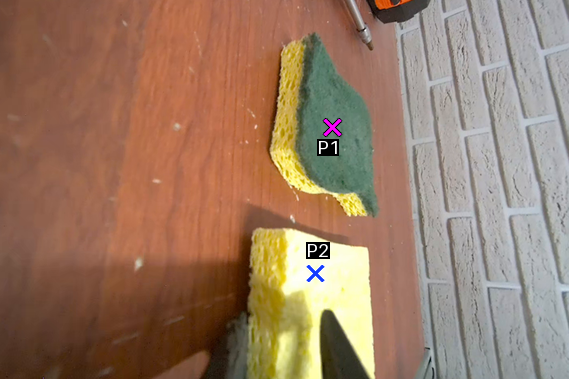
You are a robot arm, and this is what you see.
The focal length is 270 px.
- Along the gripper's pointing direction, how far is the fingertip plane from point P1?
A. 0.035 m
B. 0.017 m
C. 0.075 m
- C
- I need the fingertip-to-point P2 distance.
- 0.018 m
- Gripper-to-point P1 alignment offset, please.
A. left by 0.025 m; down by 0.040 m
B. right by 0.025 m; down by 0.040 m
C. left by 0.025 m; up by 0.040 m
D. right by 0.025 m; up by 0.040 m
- D
